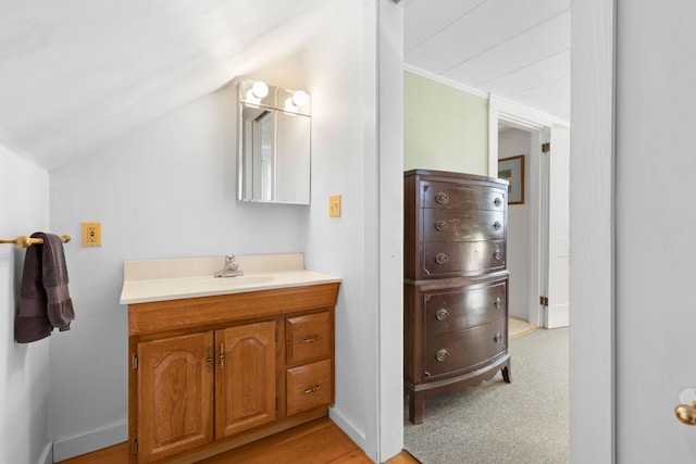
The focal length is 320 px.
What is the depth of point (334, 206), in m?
1.897
